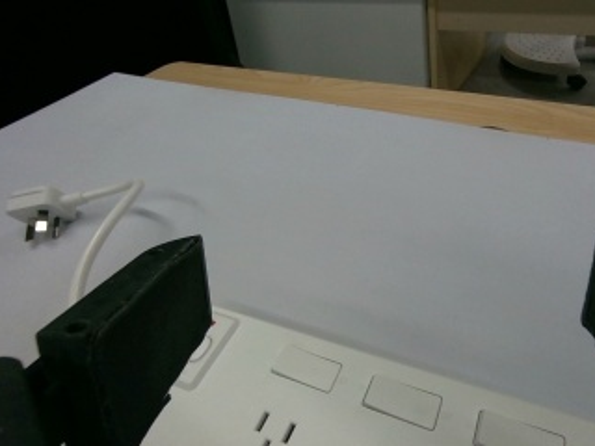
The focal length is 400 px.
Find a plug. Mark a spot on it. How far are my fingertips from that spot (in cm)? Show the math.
Where the fingertips would meet: at (391, 253), depth: about 11.2 cm
Plug: at (41, 209), depth: about 30.4 cm
Ahead = object depth - fingertip depth = 30.4 - 11.2 = 19.2 cm
Right of the fingertips: about -25.0 cm
Down from the fingertips: about -2.0 cm
Straight-line distance = sqrt(ahead^2 + right^2 + down^2) = sqrt(19.2^2 + (-25.0)^2 + (-2.0)^2) = 31.6 cm
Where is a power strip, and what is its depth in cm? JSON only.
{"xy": [277, 387], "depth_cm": 17.1}
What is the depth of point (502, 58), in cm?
176.4
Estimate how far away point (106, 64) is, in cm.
111.4
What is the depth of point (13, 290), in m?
0.28
